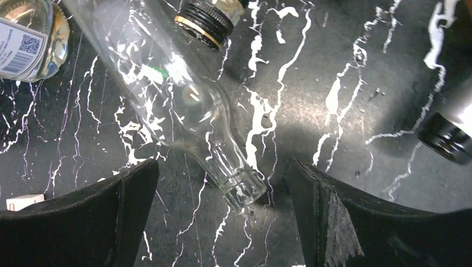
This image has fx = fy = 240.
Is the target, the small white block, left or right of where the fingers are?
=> left
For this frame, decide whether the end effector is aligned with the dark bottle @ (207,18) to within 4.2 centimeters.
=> no
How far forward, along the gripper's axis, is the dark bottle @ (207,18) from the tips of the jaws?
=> 3.9 centimeters
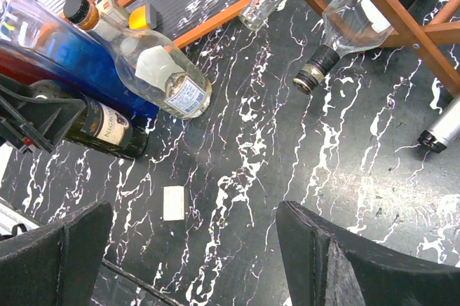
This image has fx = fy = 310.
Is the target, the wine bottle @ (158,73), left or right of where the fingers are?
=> left
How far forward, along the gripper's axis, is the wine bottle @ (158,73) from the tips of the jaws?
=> 27.9 centimeters
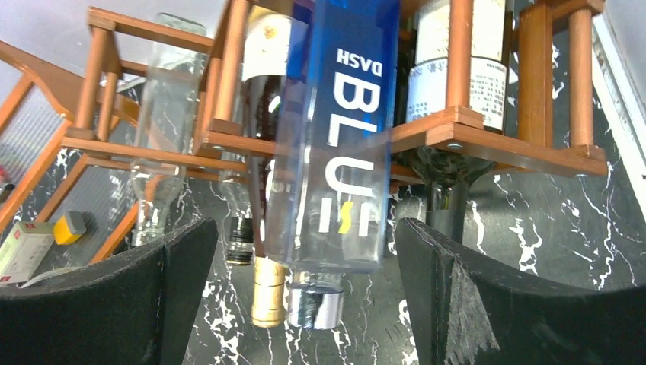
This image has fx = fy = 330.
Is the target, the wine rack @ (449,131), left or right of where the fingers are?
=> right
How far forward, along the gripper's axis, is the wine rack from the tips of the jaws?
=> 4.4 centimeters
